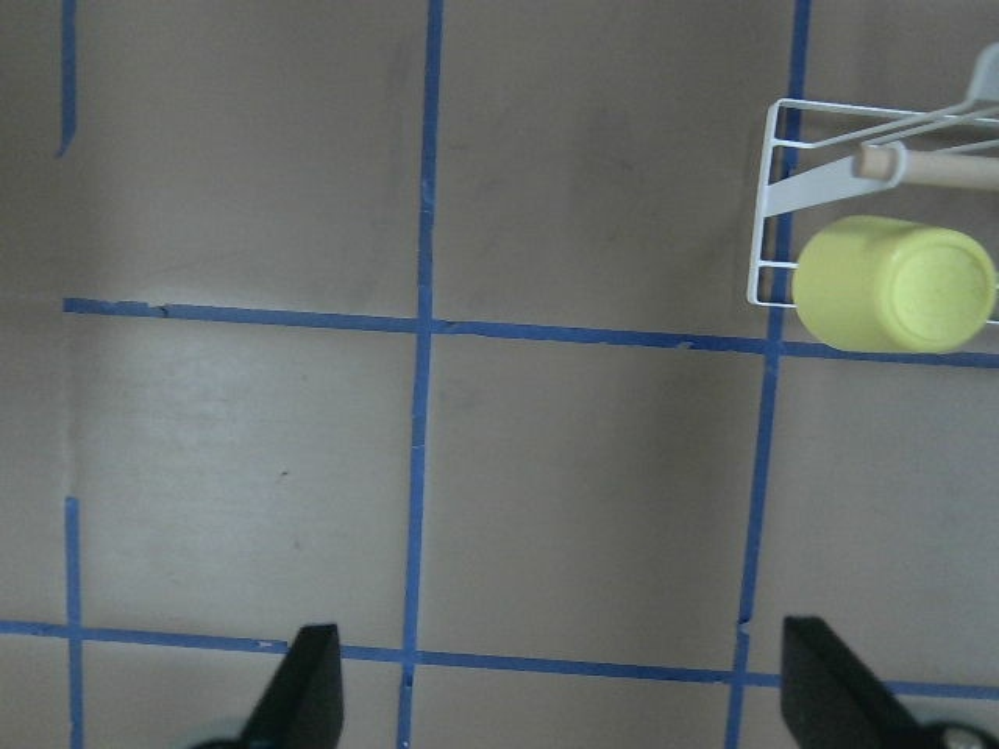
- the yellow IKEA cup side relative to gripper (left/right): right
- gripper advance to level with the yellow IKEA cup: 187 mm
- the yellow IKEA cup up/down from approach axis (gripper frame): 79 mm up
